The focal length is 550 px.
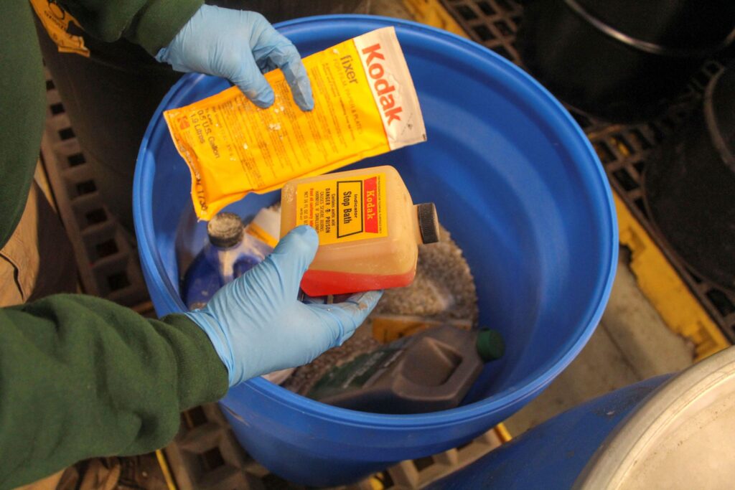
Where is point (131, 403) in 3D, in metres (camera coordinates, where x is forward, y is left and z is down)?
(0.37, 0.16, 0.11)

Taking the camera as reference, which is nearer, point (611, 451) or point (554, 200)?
point (611, 451)

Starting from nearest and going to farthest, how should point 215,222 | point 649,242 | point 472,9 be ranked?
point 215,222, point 649,242, point 472,9

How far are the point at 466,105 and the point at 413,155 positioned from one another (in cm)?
12

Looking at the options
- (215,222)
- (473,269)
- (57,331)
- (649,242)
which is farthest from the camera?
(649,242)

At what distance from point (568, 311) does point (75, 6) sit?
624mm

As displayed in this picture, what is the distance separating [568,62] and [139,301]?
93cm

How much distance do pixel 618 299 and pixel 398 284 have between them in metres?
0.72

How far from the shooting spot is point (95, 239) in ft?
3.29

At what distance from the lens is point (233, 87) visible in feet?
2.07

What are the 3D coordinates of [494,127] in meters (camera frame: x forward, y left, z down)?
(0.74, -0.17, -0.16)

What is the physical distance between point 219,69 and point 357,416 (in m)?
0.40

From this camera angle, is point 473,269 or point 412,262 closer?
point 412,262

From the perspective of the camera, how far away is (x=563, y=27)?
1.05 meters

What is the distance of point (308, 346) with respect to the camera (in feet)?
1.75

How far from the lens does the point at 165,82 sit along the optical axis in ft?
2.35

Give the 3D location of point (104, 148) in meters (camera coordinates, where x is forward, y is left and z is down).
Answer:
(0.83, 0.40, -0.15)

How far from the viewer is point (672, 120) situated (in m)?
1.19

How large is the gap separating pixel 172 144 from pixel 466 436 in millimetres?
460

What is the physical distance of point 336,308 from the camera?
1.79 ft

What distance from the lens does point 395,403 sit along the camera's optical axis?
63cm

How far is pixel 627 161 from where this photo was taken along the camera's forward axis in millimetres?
1150

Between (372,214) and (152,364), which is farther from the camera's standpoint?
(372,214)
